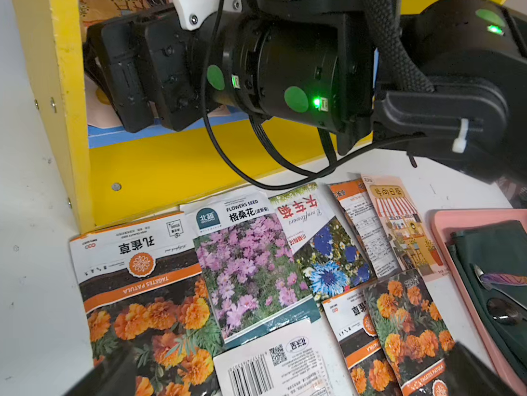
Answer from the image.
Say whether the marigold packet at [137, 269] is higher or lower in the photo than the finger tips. Higher
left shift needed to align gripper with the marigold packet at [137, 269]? Yes
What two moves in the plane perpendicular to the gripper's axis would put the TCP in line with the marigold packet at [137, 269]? 0.152 metres left, 0.138 metres down
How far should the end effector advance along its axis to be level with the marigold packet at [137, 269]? 0.186 metres
